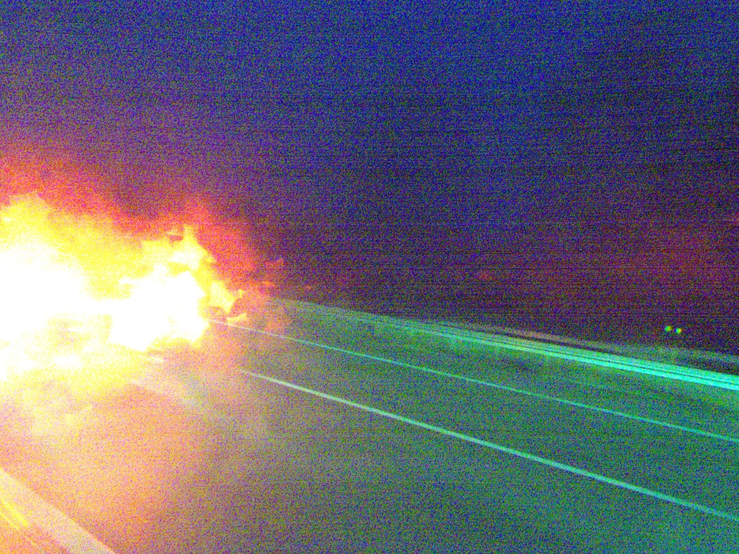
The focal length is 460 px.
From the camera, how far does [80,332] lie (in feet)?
11.2

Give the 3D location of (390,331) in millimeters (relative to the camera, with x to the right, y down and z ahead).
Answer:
(770, 1880, 16218)

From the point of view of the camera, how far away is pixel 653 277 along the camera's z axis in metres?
26.6

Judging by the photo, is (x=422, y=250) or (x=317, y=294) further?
(x=422, y=250)

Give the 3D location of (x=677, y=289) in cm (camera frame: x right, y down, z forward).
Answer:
(1459, 57, 2136)

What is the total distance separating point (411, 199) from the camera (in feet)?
139

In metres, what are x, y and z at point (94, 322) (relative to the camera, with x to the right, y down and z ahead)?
(-2.08, 0.34, 3.49)

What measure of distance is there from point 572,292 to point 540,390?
15.8 meters

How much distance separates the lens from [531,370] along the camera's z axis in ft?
38.8

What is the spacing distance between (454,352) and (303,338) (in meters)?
4.43

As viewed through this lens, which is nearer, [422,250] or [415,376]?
[415,376]

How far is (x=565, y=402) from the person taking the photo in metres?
8.05

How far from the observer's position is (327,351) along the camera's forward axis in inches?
420

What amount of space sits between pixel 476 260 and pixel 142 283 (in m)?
25.9

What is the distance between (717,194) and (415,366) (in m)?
8.73

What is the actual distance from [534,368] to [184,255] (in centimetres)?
1014

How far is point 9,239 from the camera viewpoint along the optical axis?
4445 mm

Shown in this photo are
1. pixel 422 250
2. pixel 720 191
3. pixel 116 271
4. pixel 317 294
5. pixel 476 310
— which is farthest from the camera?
pixel 422 250

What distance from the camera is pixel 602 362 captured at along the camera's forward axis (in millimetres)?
10849

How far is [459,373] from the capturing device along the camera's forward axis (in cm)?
933

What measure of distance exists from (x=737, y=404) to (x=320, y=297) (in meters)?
15.6

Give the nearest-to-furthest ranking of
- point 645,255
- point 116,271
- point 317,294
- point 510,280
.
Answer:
point 116,271 < point 317,294 < point 510,280 < point 645,255

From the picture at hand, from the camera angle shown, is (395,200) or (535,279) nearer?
(535,279)
